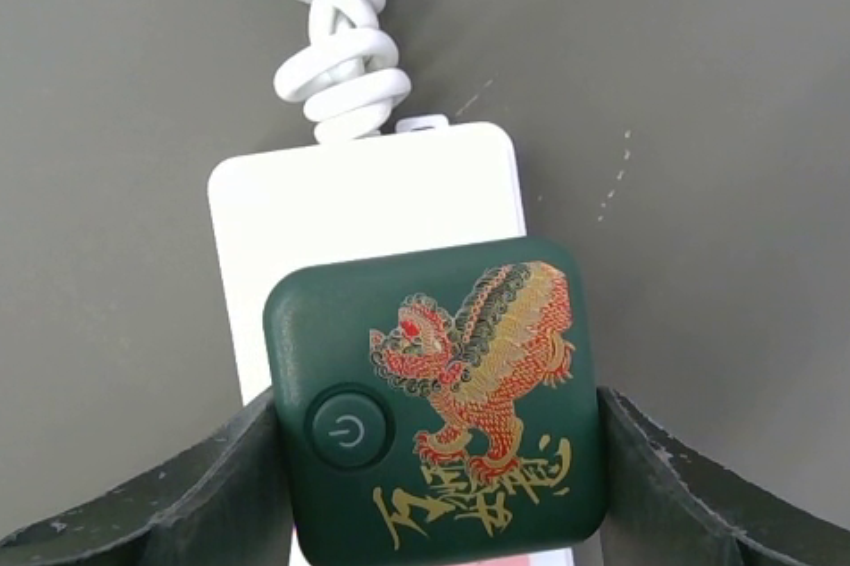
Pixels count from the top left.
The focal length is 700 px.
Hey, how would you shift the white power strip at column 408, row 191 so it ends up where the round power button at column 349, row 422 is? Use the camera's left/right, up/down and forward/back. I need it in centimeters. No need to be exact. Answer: 1 centimetre left, 5 centimetres down, 5 centimetres back.
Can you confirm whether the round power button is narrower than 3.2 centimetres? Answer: Yes.
